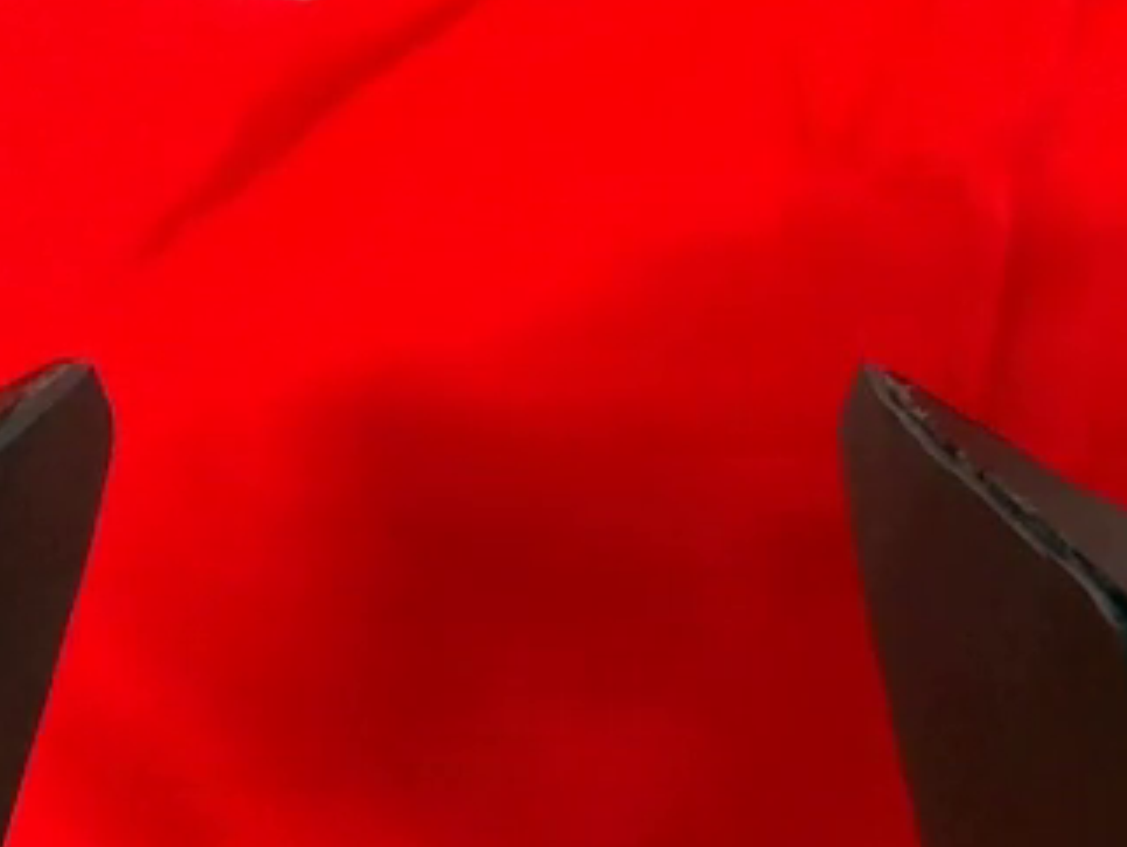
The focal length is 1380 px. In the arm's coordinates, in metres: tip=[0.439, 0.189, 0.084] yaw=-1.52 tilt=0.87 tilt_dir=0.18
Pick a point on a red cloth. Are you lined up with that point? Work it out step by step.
Red cloth: pixel (600, 442)
Spot straight below the gripper: (544, 353)
Gap right in the image ≈ 0.008 m
Gap up in the image ≈ -0.013 m
Image right, in the arm's axes = (cos(yaw), sin(yaw)) = (cos(-1.52), sin(-1.52)) = (0.051, -0.999)
Image up, in the arm's axes = (-sin(yaw), cos(yaw)) = (0.999, 0.051)
Move = gap right × image right + gap up × image up = 0.008 × (0.051, -0.999) + (-0.013) × (0.999, 0.051) = (-0.013, -0.009) m
Goal = tip + move = (0.439, 0.189) + (-0.013, -0.009) = (0.426, 0.180) m
Distance to move = √((-0.013)² + (-0.009)²) = 0.016 m
Lined up (within 0.02 m)? 0.016 < 0.02, so yes
